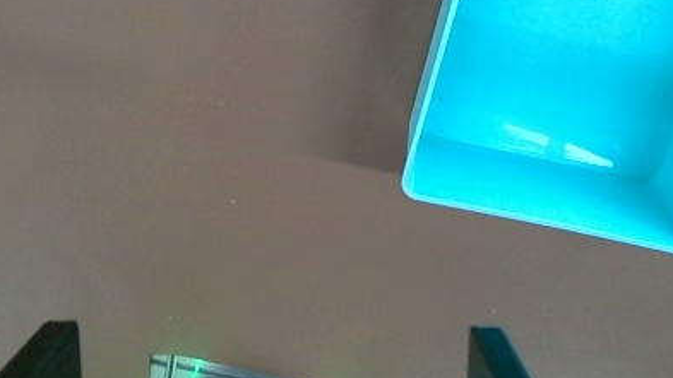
The bin @ (459, 81) sits 16.5 inches from the gripper's fingertips.
